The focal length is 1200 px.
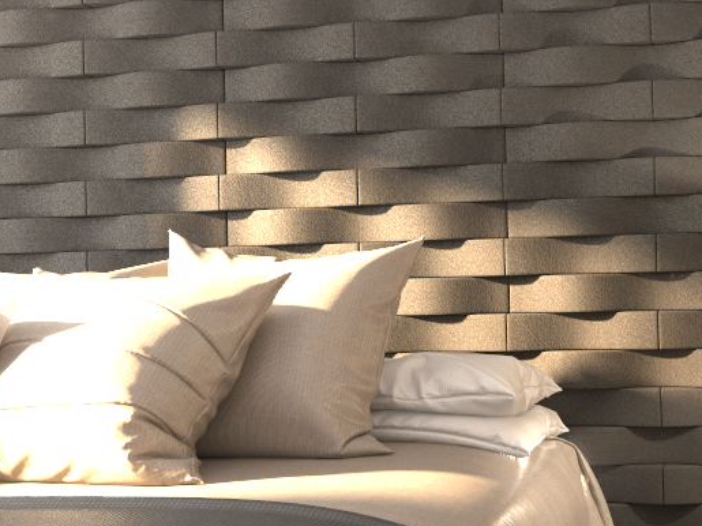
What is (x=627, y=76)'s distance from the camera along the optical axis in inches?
121

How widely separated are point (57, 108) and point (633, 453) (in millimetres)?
1890

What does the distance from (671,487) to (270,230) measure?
128cm

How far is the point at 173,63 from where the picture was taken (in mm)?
3483

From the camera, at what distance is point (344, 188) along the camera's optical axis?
10.8ft

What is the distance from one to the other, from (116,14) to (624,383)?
1.77 meters

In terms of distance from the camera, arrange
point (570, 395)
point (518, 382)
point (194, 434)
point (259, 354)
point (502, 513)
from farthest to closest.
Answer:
point (570, 395), point (518, 382), point (259, 354), point (194, 434), point (502, 513)

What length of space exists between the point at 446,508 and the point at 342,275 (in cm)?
72

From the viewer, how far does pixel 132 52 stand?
3.52 meters

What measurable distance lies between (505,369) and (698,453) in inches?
23.7

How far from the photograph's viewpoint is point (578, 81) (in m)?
3.07

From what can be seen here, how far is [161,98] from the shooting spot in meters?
3.46

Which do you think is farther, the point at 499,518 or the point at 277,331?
the point at 277,331

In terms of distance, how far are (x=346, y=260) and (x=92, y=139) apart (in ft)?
3.71

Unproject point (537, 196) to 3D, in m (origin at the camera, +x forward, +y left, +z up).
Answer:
(3.12, -0.49, 0.17)

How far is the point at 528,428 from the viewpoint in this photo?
272 centimetres

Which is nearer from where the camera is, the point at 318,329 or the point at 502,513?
the point at 502,513

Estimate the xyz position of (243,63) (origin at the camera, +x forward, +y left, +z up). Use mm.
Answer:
(3394, 290, 551)

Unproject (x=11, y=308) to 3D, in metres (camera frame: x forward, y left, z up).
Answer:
(2.88, 0.76, -0.10)

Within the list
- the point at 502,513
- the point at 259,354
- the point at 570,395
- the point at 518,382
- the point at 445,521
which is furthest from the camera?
the point at 570,395

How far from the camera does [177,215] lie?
3.45 m

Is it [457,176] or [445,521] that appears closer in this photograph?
[445,521]

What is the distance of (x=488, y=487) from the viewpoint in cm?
234
